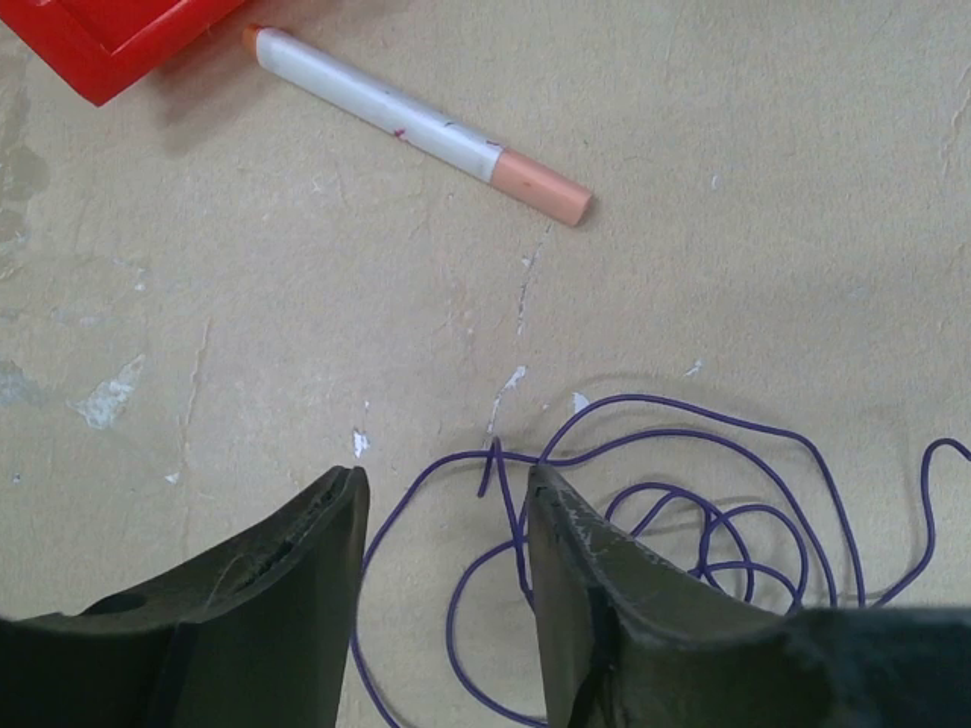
Operator: Is the tool tip left of the white-and-pink marker?
[A] Yes
[B] No
Robot: [B] No
Operator: Does the red plastic bin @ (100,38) sit on the left-hand side of the gripper in this picture?
[A] No
[B] Yes
Robot: [B] Yes
Operator: What is the remaining forward travel for the fingers to reach the red plastic bin?
[A] 7.0 cm
[B] 4.5 cm
[C] 11.0 cm
Robot: [C] 11.0 cm
